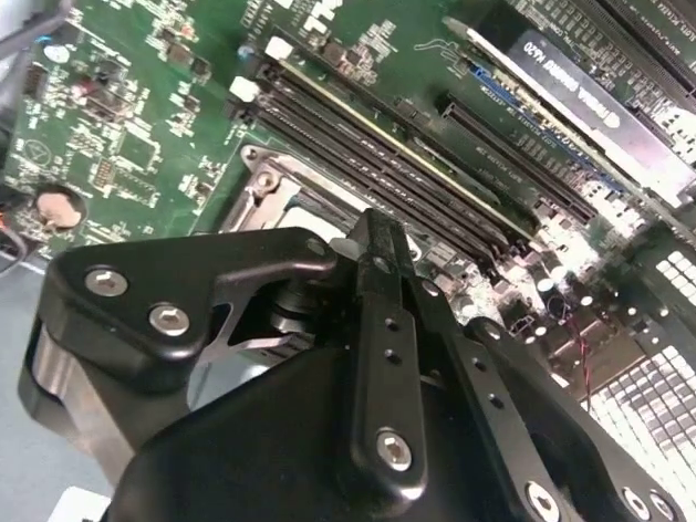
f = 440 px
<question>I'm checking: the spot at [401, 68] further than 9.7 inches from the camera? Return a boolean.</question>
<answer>False</answer>
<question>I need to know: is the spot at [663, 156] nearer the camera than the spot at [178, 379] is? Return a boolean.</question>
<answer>False</answer>
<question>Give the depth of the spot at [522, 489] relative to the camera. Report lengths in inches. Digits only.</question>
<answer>2.5</answer>
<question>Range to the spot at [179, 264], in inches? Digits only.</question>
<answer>3.3</answer>
